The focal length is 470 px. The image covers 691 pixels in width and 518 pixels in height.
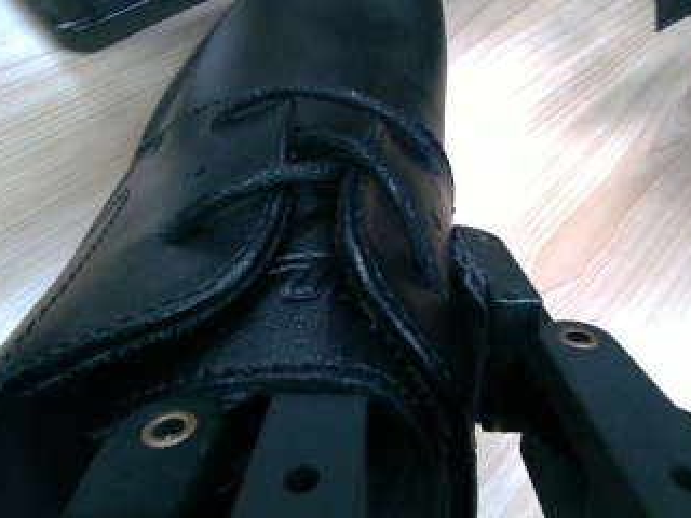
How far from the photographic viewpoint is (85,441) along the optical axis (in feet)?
0.230

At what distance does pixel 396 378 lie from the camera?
0.068 meters

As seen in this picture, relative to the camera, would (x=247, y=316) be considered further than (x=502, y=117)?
No

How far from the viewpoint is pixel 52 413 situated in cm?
6.9

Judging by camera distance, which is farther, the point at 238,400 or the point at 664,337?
the point at 664,337

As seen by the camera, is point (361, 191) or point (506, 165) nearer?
point (361, 191)

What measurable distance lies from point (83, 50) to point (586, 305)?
0.246m

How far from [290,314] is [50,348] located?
0.034m

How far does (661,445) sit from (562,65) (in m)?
0.261

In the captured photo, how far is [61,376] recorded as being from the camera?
68 mm

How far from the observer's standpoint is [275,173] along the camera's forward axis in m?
0.082

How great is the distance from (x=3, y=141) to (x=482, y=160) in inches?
7.94

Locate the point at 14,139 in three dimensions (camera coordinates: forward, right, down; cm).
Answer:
(18.7, -12.7, -4.6)

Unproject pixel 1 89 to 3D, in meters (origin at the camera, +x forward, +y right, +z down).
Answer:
(0.193, -0.136, -0.067)

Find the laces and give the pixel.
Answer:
(294,175)

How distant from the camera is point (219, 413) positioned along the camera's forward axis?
0.206 feet

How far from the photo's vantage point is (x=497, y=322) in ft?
0.253

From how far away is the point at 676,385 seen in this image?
205 mm
